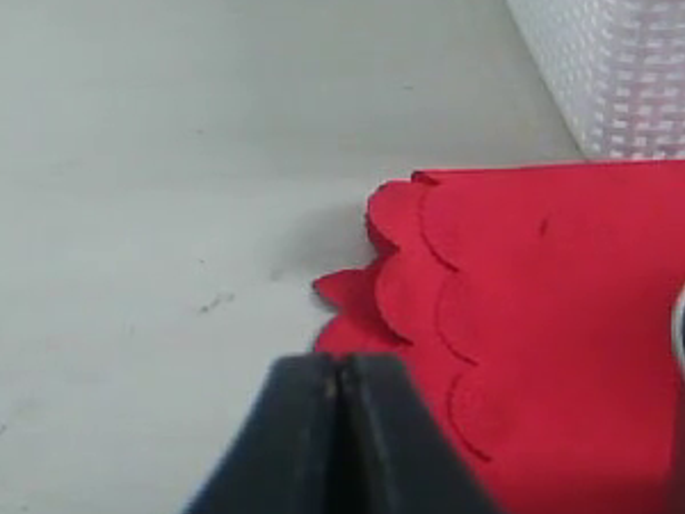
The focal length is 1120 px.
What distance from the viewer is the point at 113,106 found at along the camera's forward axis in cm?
47.9

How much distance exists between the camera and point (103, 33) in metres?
0.523

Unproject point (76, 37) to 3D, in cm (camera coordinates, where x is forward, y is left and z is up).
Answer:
(52.2, 12.6, 10.3)

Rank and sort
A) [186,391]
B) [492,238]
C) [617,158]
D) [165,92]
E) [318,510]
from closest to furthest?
[318,510], [186,391], [492,238], [617,158], [165,92]

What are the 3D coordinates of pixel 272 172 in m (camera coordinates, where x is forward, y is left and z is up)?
(0.444, 0.028, 0.033)

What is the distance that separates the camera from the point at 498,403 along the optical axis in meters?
0.352

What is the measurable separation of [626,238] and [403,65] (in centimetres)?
14.9

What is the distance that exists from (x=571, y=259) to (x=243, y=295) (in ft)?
0.374

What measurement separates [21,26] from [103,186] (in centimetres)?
13.8

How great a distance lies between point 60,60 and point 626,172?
0.847ft

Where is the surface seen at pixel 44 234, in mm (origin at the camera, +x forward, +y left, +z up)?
(418, 111, 9)

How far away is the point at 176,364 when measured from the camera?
1.214 ft

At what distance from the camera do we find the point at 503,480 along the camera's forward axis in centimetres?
33.2

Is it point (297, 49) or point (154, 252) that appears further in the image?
point (297, 49)

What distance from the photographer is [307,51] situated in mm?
509

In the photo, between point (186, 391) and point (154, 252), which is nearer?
point (186, 391)

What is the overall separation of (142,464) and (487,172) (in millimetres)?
160

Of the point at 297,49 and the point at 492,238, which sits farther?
the point at 297,49

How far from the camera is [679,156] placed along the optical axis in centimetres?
43.5

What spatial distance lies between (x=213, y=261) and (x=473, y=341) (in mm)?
100

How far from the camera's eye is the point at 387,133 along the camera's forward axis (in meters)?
0.461

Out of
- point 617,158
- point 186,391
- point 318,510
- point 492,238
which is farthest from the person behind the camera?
point 617,158

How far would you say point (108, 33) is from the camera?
0.523 meters
